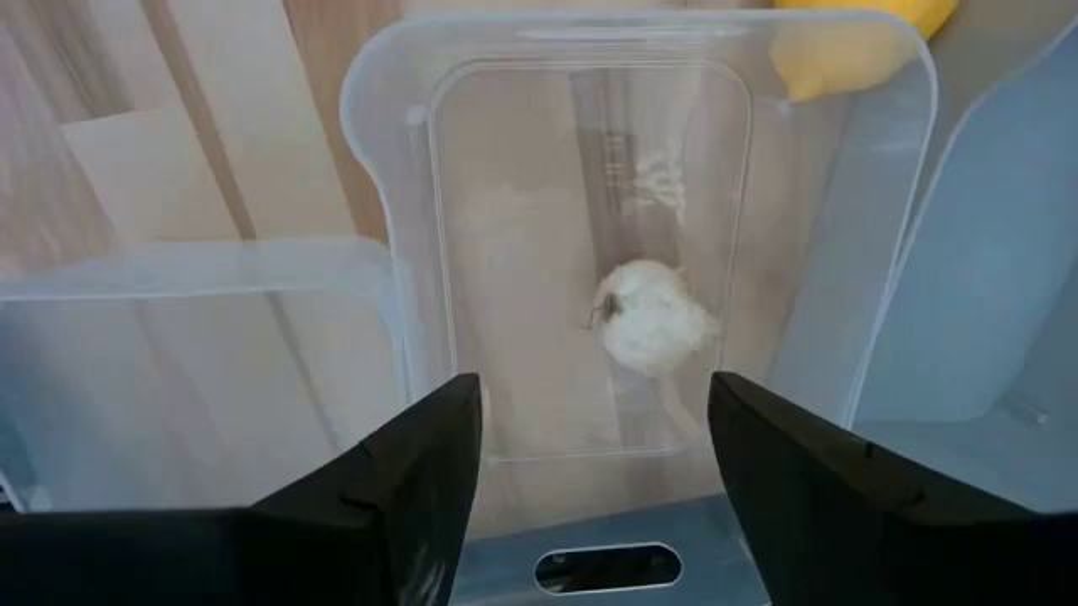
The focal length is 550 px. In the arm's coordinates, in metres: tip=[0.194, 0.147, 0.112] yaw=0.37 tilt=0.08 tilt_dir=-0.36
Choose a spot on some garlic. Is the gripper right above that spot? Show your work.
Garlic: at (657, 325)
Spot straight below the gripper: (553, 234)
Error right in the picture ≈ 0.035 m
Error up in the picture ≈ -0.022 m
Picture right, in the arm's axes = (cos(yaw), sin(yaw)) = (cos(0.37), sin(0.37)) = (0.932, 0.362)
Picture up, in the arm's axes = (-sin(yaw), cos(yaw)) = (-0.362, 0.932)
Move = error right × picture right + error up × picture up = 0.035 × (0.932, 0.362) + (-0.022) × (-0.362, 0.932) = (0.041, -0.008) m
New position = tip + move = (0.194, 0.147) + (0.041, -0.008) = (0.235, 0.139) m
Length of the move = √(0.041² + (-0.008)²) = 0.042 m
Lined up (within 0.02 m)? 0.042 ≥ 0.02, so no
